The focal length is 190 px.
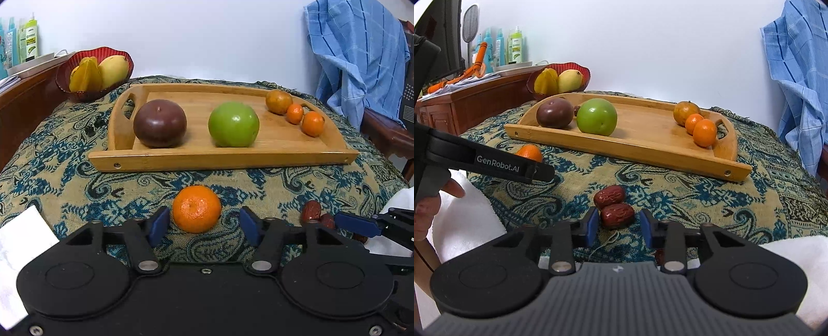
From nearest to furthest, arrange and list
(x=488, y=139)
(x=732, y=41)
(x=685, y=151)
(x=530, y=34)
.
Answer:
(x=685, y=151), (x=488, y=139), (x=732, y=41), (x=530, y=34)

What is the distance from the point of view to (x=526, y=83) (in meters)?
0.564

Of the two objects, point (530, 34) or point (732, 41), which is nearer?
point (732, 41)

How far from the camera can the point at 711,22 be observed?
51.0 centimetres

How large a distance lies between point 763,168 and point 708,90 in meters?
0.499

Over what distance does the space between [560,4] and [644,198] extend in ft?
3.037

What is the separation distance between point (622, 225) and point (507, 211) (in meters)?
0.124

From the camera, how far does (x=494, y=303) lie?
34mm

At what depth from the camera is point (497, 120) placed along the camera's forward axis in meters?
0.420

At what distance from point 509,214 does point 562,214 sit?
0.059 metres

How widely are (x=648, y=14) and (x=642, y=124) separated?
1.826 feet

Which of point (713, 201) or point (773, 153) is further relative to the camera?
point (773, 153)

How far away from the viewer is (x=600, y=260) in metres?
0.145

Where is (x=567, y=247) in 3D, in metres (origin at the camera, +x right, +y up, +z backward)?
(-0.021, -0.033, -0.070)

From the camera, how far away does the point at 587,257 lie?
0.484 feet

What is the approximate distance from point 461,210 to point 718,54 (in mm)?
825

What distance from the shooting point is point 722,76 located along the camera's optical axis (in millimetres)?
599

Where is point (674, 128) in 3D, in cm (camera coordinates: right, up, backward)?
(10.2, 6.6, -33.7)

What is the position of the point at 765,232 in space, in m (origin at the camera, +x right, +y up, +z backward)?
(0.155, -0.072, -0.152)

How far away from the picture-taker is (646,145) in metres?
0.233

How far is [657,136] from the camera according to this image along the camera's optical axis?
1.001 feet

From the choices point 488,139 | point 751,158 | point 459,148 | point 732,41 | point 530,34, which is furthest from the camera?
point 530,34

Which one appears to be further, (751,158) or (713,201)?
(751,158)
